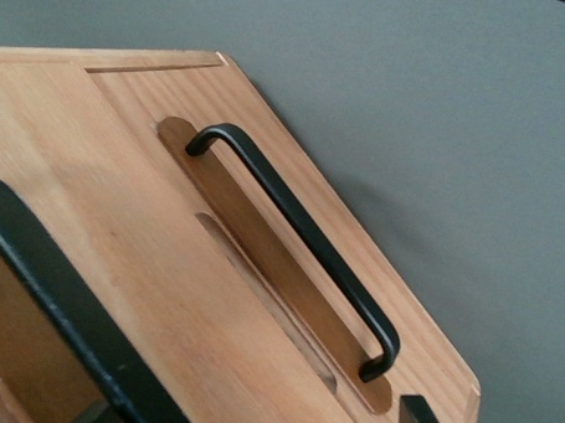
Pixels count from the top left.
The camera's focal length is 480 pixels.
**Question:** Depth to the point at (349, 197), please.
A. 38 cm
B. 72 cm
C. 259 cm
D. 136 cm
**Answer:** A

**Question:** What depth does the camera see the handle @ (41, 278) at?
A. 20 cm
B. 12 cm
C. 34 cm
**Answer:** B

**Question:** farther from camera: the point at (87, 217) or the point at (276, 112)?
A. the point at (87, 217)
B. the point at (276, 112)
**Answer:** B

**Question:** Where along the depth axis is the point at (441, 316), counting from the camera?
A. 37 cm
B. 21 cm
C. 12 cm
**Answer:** A

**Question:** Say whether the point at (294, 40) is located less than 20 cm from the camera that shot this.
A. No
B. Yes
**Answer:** A

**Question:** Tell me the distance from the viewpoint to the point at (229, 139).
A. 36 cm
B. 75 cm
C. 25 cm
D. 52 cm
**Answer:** C

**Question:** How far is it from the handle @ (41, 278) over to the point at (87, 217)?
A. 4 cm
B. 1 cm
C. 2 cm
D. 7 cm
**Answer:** D

